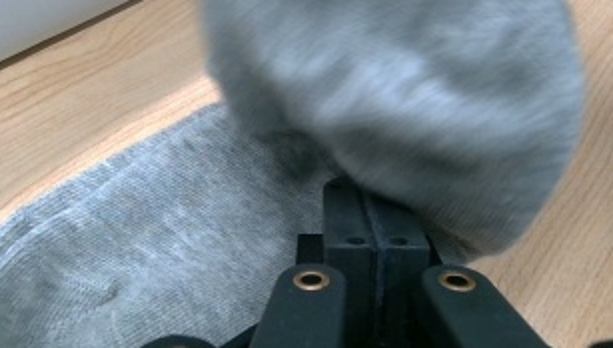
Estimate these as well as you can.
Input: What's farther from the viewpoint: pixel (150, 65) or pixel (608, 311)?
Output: pixel (150, 65)
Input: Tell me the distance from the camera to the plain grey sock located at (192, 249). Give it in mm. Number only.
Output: 97
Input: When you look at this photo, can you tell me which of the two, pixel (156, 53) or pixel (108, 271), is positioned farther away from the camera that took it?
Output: pixel (156, 53)
